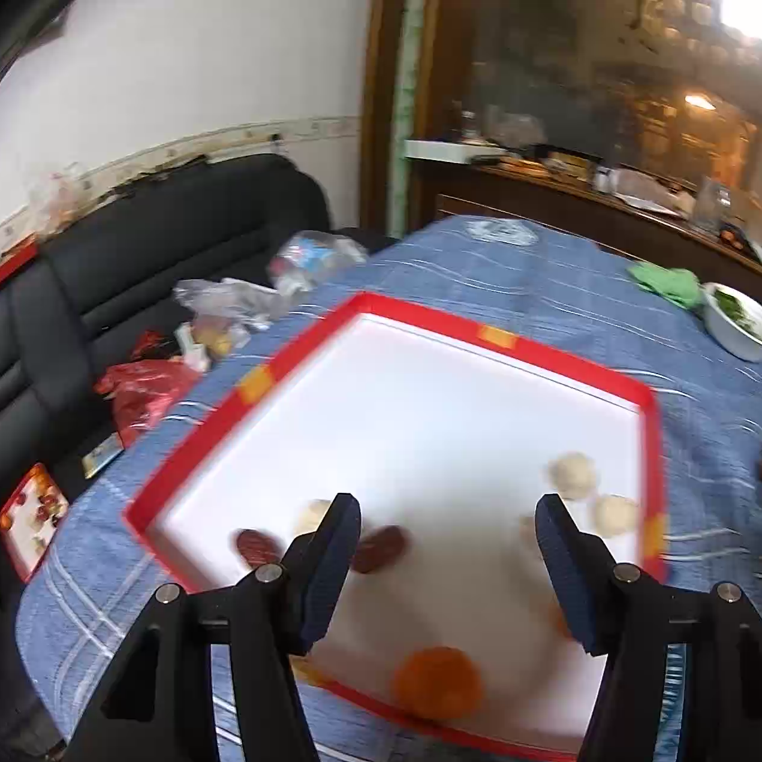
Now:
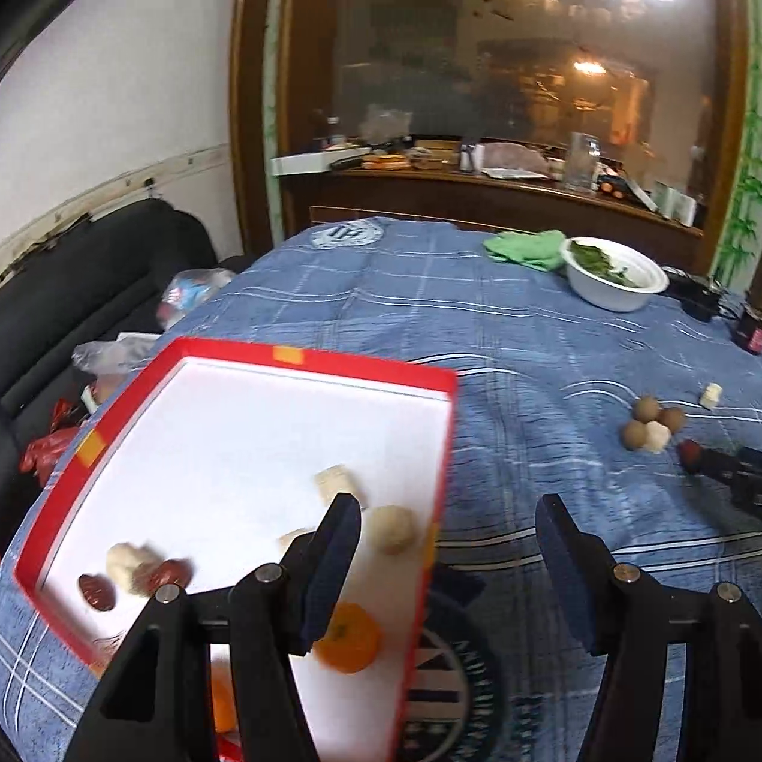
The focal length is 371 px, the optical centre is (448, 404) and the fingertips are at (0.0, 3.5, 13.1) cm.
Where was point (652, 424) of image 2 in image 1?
out of view
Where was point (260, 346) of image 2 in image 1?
[463, 321]
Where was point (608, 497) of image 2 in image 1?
[756, 516]
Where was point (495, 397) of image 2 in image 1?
[676, 416]
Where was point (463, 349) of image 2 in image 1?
[650, 368]
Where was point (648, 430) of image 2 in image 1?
out of view
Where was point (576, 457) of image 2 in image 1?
[739, 479]
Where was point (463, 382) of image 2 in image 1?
[654, 397]
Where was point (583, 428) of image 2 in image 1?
[740, 456]
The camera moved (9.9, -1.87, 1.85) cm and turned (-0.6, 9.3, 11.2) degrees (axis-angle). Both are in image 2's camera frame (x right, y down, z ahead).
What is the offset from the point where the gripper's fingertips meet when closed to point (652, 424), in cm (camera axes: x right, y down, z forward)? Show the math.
In image 1: out of view, so can't triangulate
Depth: about 24.1 cm
Right of the camera: about 14.9 cm
Down from the camera: about 1.5 cm
Offset = (right, down, depth) - fingertips = (14.9, 1.5, 24.1) - (0.0, 3.5, 13.1) = (14.9, -2.0, 11.0) cm
Between the fingers? no
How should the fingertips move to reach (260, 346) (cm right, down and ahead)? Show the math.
In image 1: (463, 321)
Lens distortion: too large to triangulate
Depth: about 25.3 cm
Right of the camera: about -14.2 cm
Down from the camera: about -4.4 cm
Offset = (right, down, depth) - fingertips = (-14.2, -4.4, 25.3) - (0.0, 3.5, 13.1) = (-14.2, -7.9, 12.2) cm
Between the fingers? no
